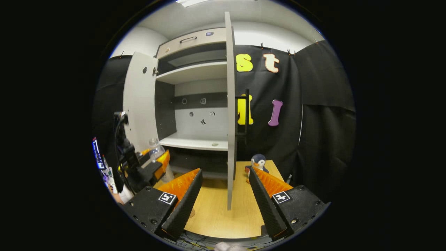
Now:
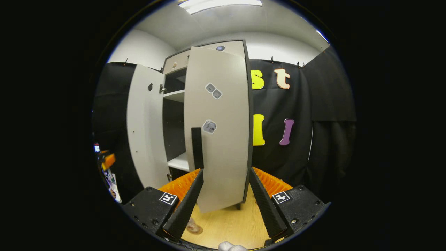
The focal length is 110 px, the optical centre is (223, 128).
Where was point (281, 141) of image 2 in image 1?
[269, 122]
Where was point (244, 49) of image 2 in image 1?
[232, 34]
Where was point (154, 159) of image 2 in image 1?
[147, 138]
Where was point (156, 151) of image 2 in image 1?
[149, 131]
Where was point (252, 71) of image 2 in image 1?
[240, 55]
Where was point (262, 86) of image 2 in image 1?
[250, 69]
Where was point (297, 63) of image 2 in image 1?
[288, 51]
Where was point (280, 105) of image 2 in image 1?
[268, 87]
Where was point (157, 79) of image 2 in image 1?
[151, 63]
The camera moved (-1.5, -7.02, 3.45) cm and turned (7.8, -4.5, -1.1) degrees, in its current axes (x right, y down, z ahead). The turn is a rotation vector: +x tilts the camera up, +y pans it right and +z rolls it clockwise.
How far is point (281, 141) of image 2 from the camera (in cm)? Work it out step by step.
Same point in image 1: (269, 122)
Lens distortion: too large to triangulate
Estimated depth ≈ 99.0 cm
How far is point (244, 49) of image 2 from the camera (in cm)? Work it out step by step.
Same point in image 1: (232, 34)
Lens distortion: too large to triangulate
Estimated depth ≈ 39.9 cm
